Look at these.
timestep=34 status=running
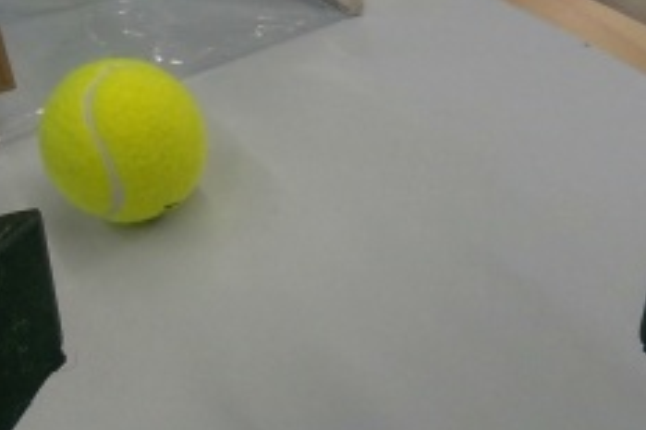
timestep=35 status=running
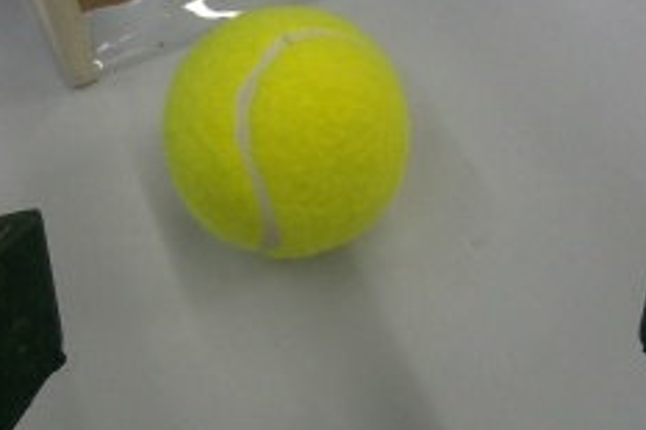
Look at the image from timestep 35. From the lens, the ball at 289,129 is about 13 cm away.
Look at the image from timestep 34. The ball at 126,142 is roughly 6 cm across.
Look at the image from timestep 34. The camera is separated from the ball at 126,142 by 22 cm.
